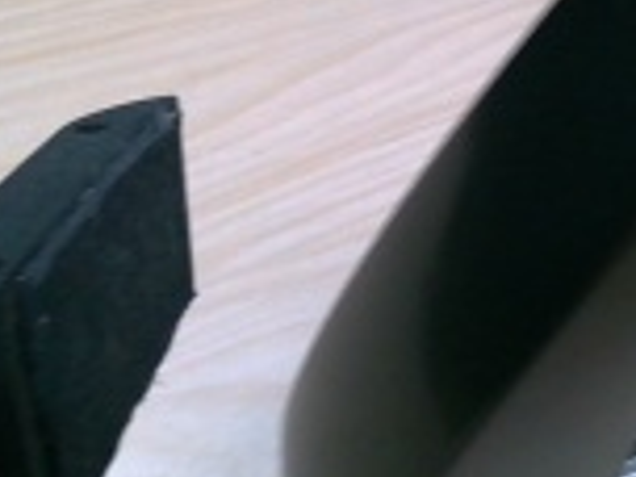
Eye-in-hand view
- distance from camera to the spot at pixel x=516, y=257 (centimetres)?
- 10.6 cm.
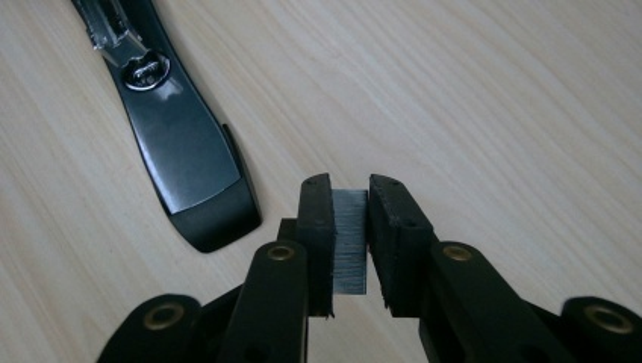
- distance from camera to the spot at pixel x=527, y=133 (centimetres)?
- 19.4 cm.
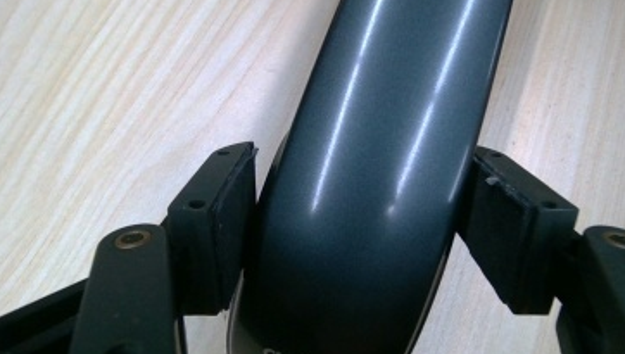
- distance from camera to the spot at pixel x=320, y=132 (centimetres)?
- 8.6 cm.
